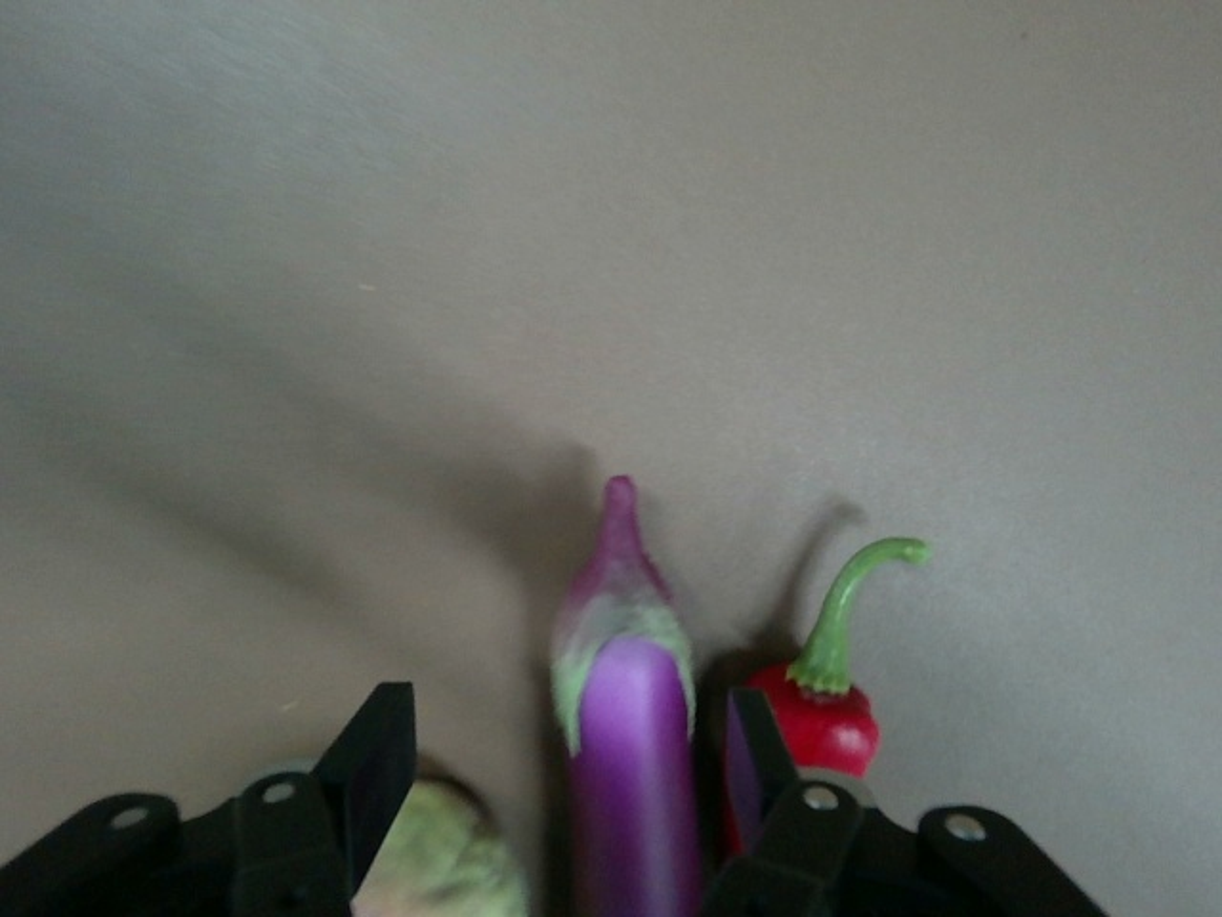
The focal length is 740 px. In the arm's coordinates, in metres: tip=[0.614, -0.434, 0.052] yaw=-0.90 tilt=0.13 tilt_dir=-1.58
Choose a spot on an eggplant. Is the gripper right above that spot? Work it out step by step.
Eggplant: pixel (629, 765)
Spot straight below the gripper: (568, 714)
Offset right in the image ≈ 0.013 m
Offset up in the image ≈ -0.012 m
Image right, in the arm's axes = (cos(yaw), sin(yaw)) = (cos(-0.90), sin(-0.90)) = (0.622, -0.783)
Image up, in the arm's axes = (-sin(yaw), cos(yaw)) = (0.783, 0.622)
Move = offset right × image right + offset up × image up = 0.013 × (0.622, -0.783) + (-0.012) × (0.783, 0.622) = (-0.001, -0.018) m
Goal = tip + move = (0.614, -0.434) + (-0.001, -0.018) = (0.613, -0.452) m
Length of the move = √((-0.001)² + (-0.018)²) = 0.018 m
Lined up (within 0.02 m)? 0.018 < 0.02, so yes
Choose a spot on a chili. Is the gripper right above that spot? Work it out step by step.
Chili: pixel (825, 715)
Spot straight below the gripper: (568, 714)
Offset right in the image ≈ 0.069 m
Offset up in the image ≈ -0.011 m
Image right, in the arm's axes = (cos(yaw), sin(yaw)) = (cos(-0.90), sin(-0.90)) = (0.622, -0.783)
Image up, in the arm's axes = (-sin(yaw), cos(yaw)) = (0.783, 0.622)
Move = offset right × image right + offset up × image up = 0.069 × (0.622, -0.783) + (-0.011) × (0.783, 0.622) = (0.034, -0.061) m
Goal = tip + move = (0.614, -0.434) + (0.034, -0.061) = (0.648, -0.495) m
Length of the move = √(0.034² + (-0.061)²) = 0.070 m
Lined up (within 0.02 m)? 0.070 ≥ 0.02, so no
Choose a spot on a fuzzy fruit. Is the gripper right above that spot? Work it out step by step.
Fuzzy fruit: pixel (442, 872)
Spot straight below the gripper: (568, 714)
Offset right in the image ≈ -0.034 m
Offset up in the image ≈ -0.049 m
Image right, in the arm's axes = (cos(yaw), sin(yaw)) = (cos(-0.90), sin(-0.90)) = (0.622, -0.783)
Image up, in the arm's axes = (-sin(yaw), cos(yaw)) = (0.783, 0.622)
Move = offset right × image right + offset up × image up = -0.034 × (0.622, -0.783) + (-0.049) × (0.783, 0.622) = (-0.060, -0.004) m
Goal = tip + move = (0.614, -0.434) + (-0.060, -0.004) = (0.554, -0.438) m
Length of the move = √((-0.060)² + (-0.004)²) = 0.060 m
Lined up (within 0.02 m)? 0.060 ≥ 0.02, so no
